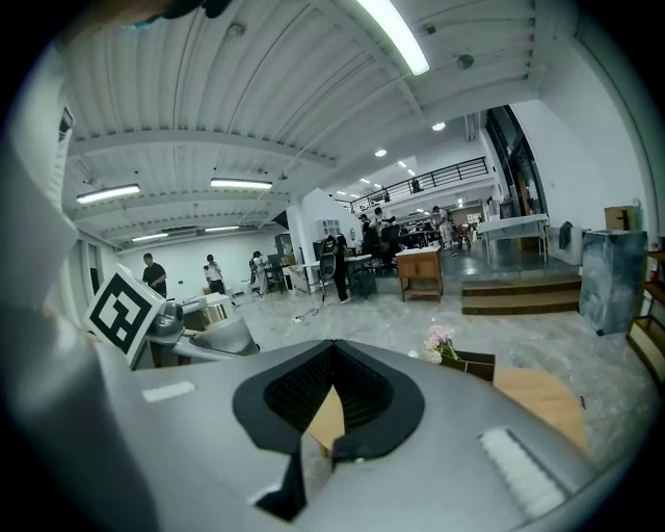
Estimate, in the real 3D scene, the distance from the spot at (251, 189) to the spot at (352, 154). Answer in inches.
94.3
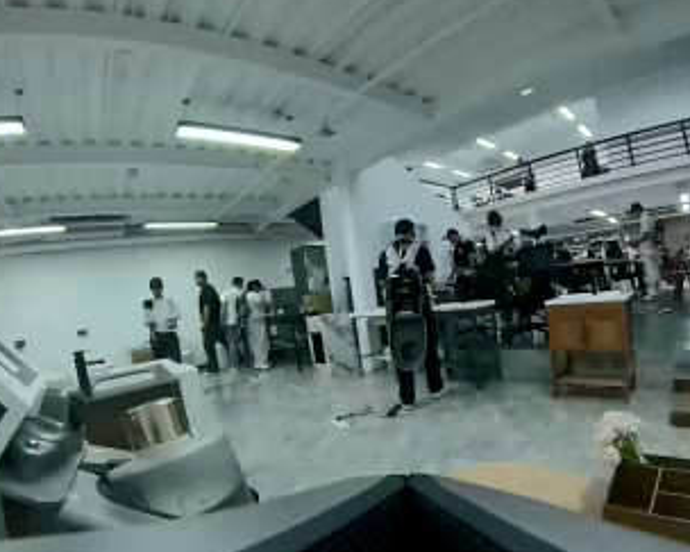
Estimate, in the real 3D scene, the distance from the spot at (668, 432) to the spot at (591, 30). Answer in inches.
106.6
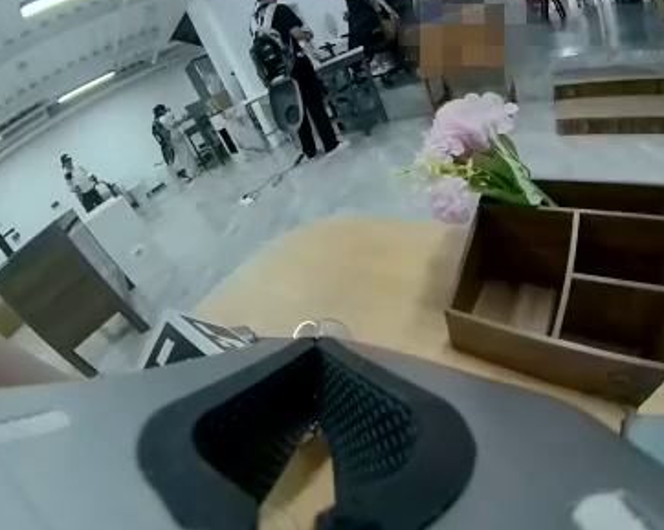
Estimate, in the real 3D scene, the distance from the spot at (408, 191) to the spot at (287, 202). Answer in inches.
33.6
